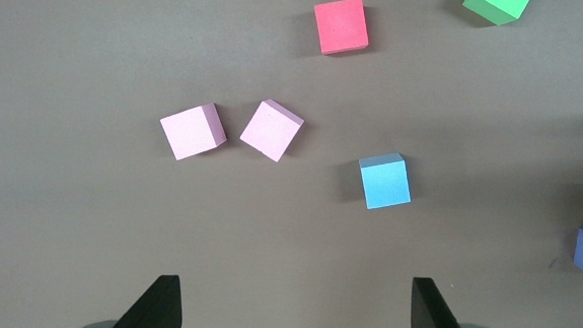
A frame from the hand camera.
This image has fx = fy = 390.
Input: Looking at the image, is the purple block seen at (194, 131) situated on the gripper's left or right? Return JSON.
Output: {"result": "left"}
Input: Whether the blue block seen at (383, 173) is to the gripper's right. Return JSON.
Output: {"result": true}
Input: Which side would I find the pink block seen at (341, 19) on relative to my fingers, left or right? Return JSON.
Output: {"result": "right"}
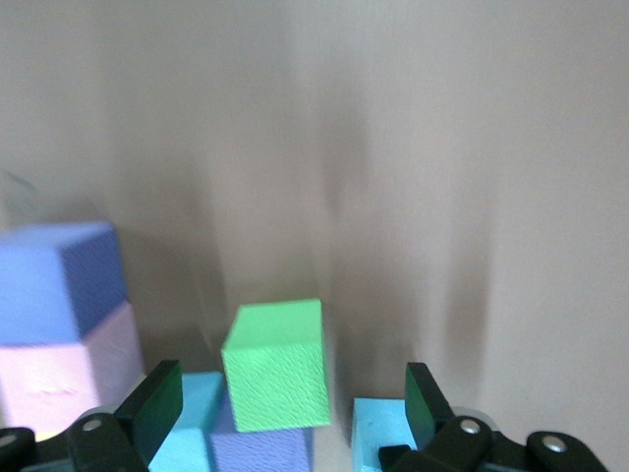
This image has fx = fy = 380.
Input: Looking at the image, is the green block seen at (273, 348) situated on the gripper's left or right? Return JSON.
Output: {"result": "left"}
Input: Whether the purple-blue block seen at (280, 449) is to the gripper's right. Return JSON.
Output: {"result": false}
Input: Which side would I find the blue block seen at (62, 279) on relative to my fingers, left or right? Return JSON.
Output: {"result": "left"}
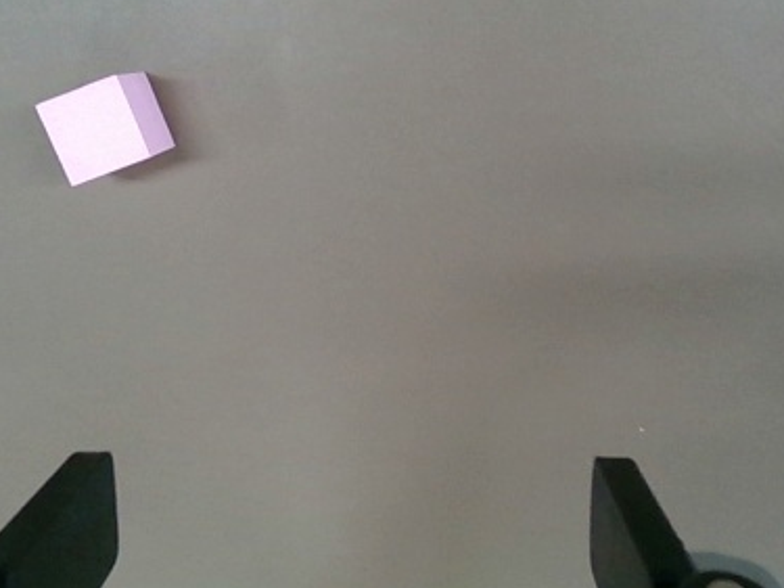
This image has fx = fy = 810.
Input: Looking at the image, is the pink cube seen at (107, 124) situated on the gripper's left or right? Return JSON.
Output: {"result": "left"}
